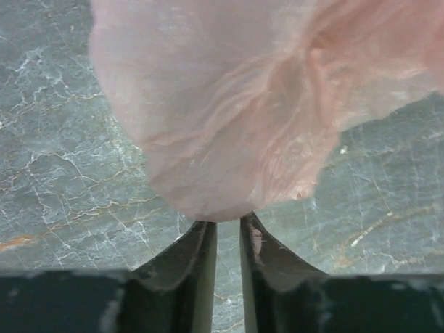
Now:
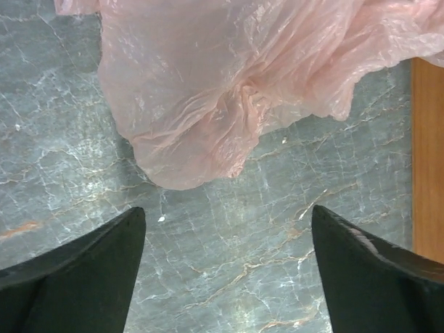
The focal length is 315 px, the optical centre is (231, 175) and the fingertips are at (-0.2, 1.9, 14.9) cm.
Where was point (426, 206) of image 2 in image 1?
out of view
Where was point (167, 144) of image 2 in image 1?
[193, 150]
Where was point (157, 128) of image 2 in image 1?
[176, 127]
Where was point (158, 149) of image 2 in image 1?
[180, 159]
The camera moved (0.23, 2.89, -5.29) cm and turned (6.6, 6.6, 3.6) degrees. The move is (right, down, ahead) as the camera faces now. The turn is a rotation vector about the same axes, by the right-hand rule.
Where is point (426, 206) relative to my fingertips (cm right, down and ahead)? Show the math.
In image 1: out of view, so can't triangulate
Depth by eye ≈ 26.4 cm
Right of the camera ≈ 16.6 cm
Down from the camera ≈ 2.6 cm
From the fingertips = (right, down, depth) - fingertips = (16.6, 2.6, 26.4) - (-0.2, 1.9, 14.9) = (16.8, 0.7, 11.5) cm
Would closing now pinch that exact spot? no
